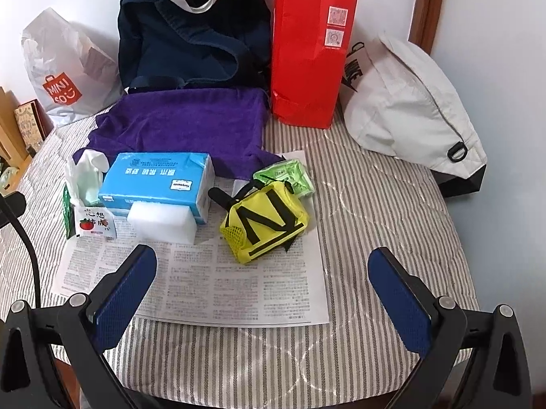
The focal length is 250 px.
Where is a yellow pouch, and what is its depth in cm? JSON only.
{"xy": [262, 219], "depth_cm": 30.5}
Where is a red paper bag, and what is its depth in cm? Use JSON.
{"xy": [314, 8], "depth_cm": 29.5}
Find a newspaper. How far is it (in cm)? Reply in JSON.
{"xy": [200, 285], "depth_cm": 26.9}
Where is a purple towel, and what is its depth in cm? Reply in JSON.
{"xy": [220, 122], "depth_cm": 46.2}
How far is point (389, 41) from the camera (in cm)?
39.8
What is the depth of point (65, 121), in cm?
50.2
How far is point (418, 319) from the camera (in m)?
0.060
